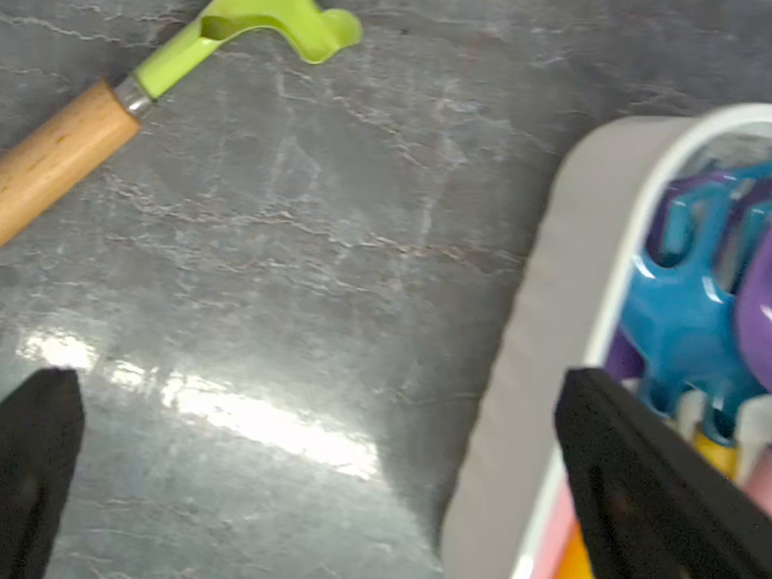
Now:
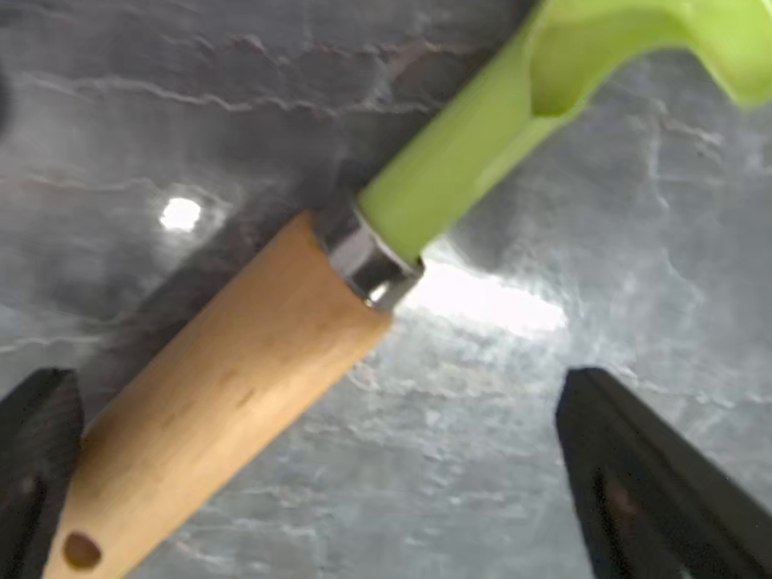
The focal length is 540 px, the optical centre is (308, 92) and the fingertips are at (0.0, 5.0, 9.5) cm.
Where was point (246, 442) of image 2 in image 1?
[68, 172]
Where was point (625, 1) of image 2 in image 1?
[255, 12]
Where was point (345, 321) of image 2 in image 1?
[118, 113]
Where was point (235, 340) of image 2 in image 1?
[65, 120]
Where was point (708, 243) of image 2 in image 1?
[315, 135]
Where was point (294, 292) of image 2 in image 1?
[95, 100]
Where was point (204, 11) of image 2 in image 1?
out of view
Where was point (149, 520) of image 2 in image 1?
[10, 210]
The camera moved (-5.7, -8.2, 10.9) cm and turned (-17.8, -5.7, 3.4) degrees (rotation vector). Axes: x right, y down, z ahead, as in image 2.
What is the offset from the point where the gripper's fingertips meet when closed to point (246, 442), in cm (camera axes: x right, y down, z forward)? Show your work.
Same point in image 1: (68, 172)
Lens distortion: small
Without the rotation = (68, 172) rotated by (17.8, 5.7, -3.4) degrees = (130, 15)
Shift in y = 15 - 442 = -427 px
Pixels from centre = 15 - 92 = -77 px
Depth = (focal length * move down - pixels from centre * move ahead) / shift = (540 * (-8.2) - (-77) * 10.9) / (-427) = (-4428 - (-839.3)) / (-427) = -3588.7 / (-427) = 8.4 cm
Right of the camera ≈ -1.0 cm
Down from the camera ≈ 5.1 cm
From the fingertips = (right, down, depth) - fingertips = (-1.0, 5.1, 8.4) - (0.0, 5.0, 9.5) = (-1.0, 0.1, -1.1) cm
Would closing now pinch that exact spot? yes
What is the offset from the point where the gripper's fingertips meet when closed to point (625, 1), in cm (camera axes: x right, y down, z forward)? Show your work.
Same point in image 1: (255, 12)
Lens distortion: small
Without the rotation = (255, 12) rotated by (17.8, 5.7, -3.4) degrees = (296, -171)
Shift in x = 296 - 625 = -329 px
Pixels from centre = 296 - 308 = -12 px
Depth = (focal length * move right - pixels from centre * move ahead) / shift = (540 * (-5.7) - (-12) * 10.9) / (-329) = (-3078 - (-130.8)) / (-329) = -2947.2 / (-329) = 9.0 cm
Right of the camera = (x - centre x) * depth / focal length = (625 - 308) * 9.0 / 540 = 5.3 cm
Down from the camera = (y - centre y) * depth / focal length = (1 - 92) * 9.0 / 540 = -1.5 cm
From the fingertips = (right, down, depth) - fingertips = (5.3, -1.5, 9.0) - (0.0, 5.0, 9.5) = (5.3, -6.5, -0.5) cm
Would closing now pinch that exact spot? no
